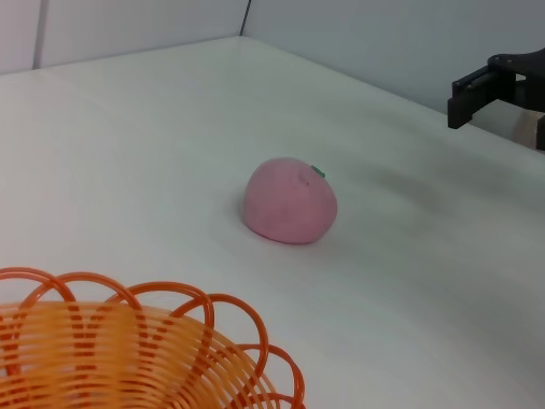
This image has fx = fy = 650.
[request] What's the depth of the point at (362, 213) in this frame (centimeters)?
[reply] 49.9
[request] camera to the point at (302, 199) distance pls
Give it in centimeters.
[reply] 40.8
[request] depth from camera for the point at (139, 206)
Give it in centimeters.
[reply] 41.7
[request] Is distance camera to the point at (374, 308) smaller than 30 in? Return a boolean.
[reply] True
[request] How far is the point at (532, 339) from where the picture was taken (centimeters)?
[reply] 41.0
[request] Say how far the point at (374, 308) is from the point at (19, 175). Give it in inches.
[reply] 9.1
